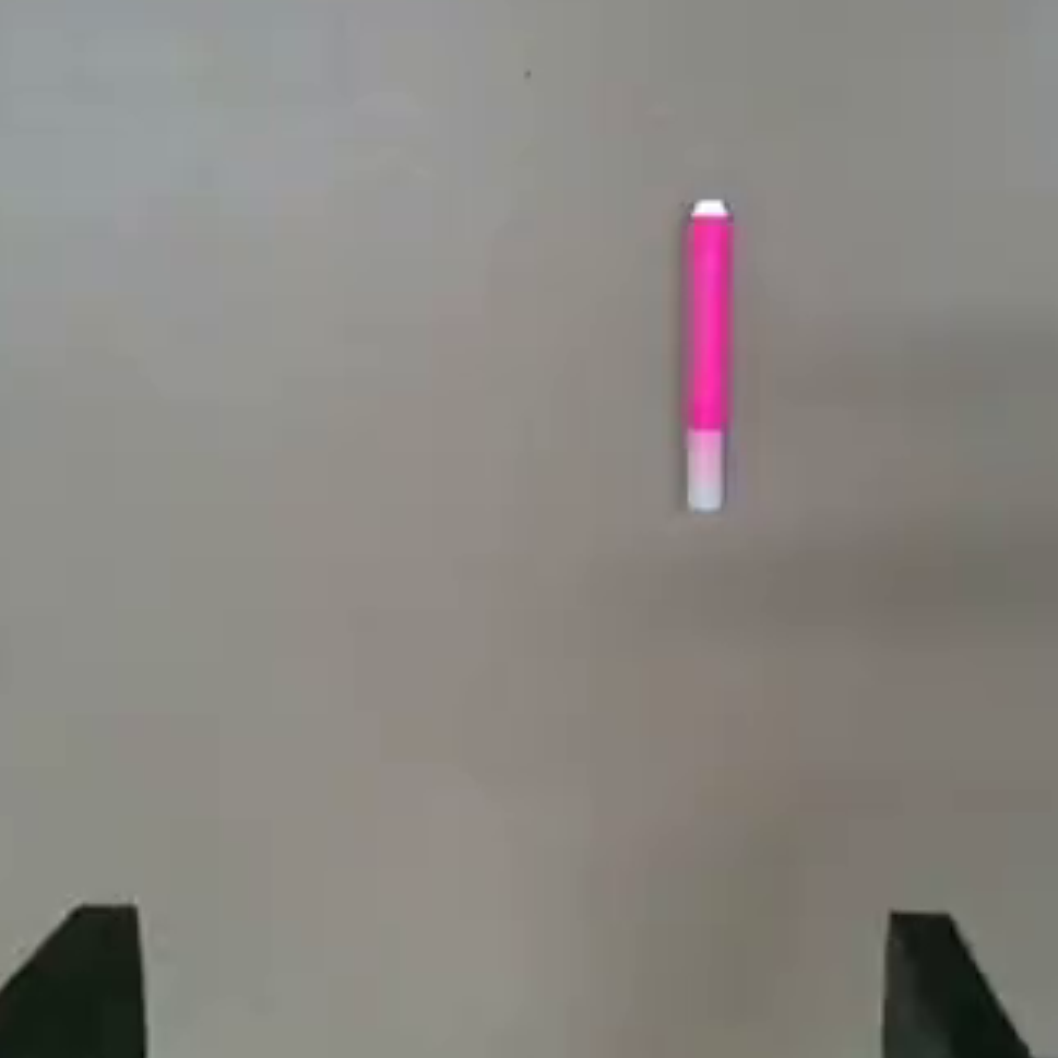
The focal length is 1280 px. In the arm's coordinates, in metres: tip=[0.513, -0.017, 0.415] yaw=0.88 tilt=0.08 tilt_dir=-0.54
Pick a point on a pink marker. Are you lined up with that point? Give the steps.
Pink marker: pixel (709, 240)
Where the gripper would land: (574, 437)
Gap right in the picture ≈ 0.058 m
Gap up in the picture ≈ 0.085 m
Picture right, in the arm's axes = (cos(yaw), sin(yaw)) = (cos(0.88), sin(0.88)) = (0.637, 0.771)
Picture up, in the arm's axes = (-sin(yaw), cos(yaw)) = (-0.771, 0.637)
Move = gap right * picture right + gap up * picture up = 0.058 * (0.637, 0.771) + 0.085 * (-0.771, 0.637) = (-0.029, 0.099) m
Goal = tip + move = (0.513, -0.017) + (-0.029, 0.099) = (0.484, 0.082) m
Distance to move = sqrt((-0.029)^2 + 0.099^2) = 0.103 m
Lined up (within 0.02 m)? 0.103 >= 0.02, so no
